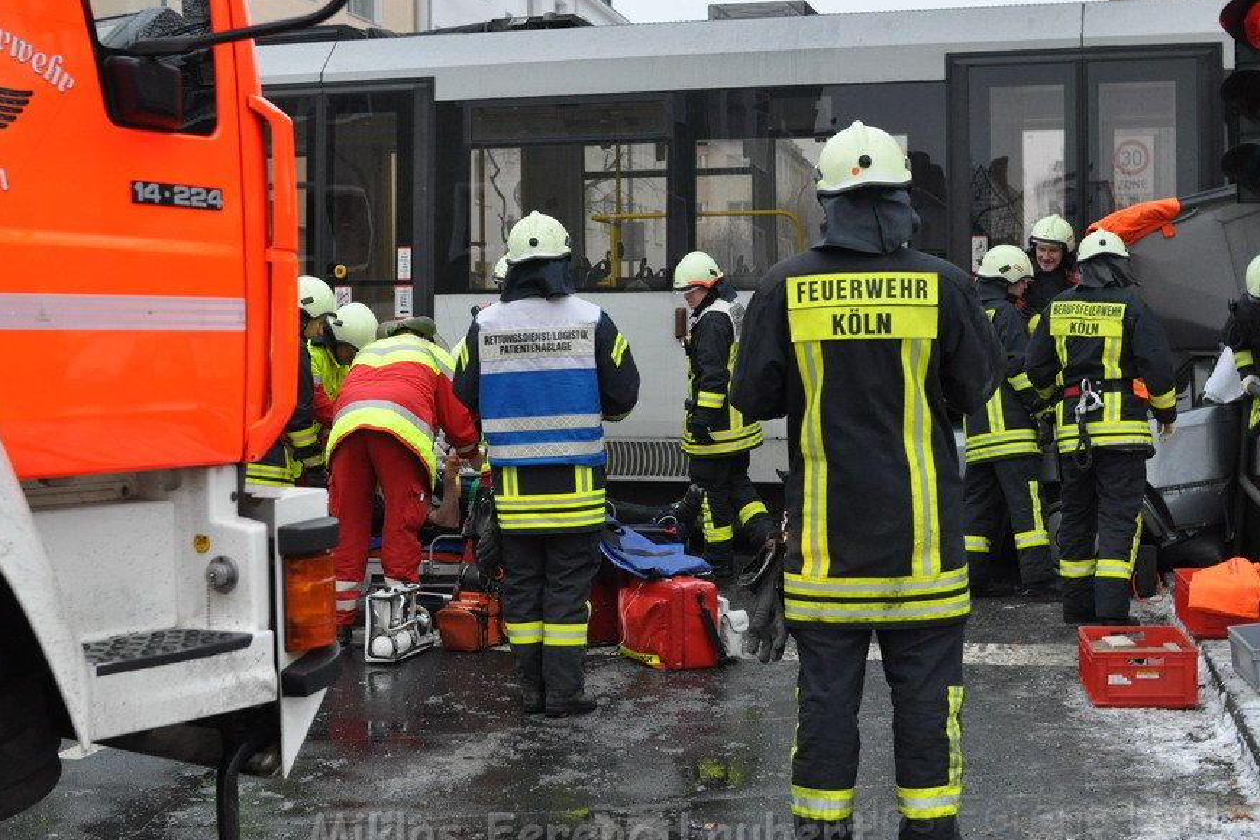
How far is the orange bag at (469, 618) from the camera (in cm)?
757.0
